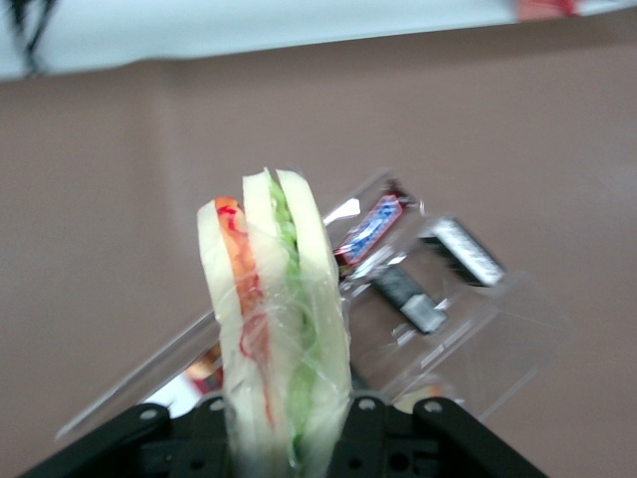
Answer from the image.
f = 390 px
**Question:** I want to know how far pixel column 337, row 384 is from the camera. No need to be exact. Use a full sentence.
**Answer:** The range from the camera to pixel column 337, row 384 is 108 millimeters.

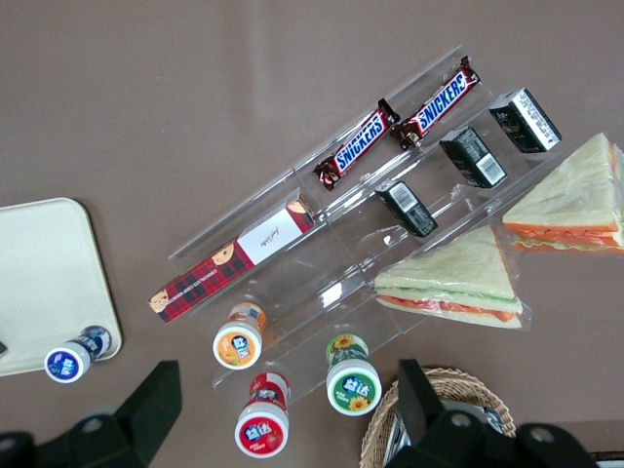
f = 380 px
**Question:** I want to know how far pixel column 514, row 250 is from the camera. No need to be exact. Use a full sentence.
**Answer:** The range from the camera to pixel column 514, row 250 is 418 millimeters.

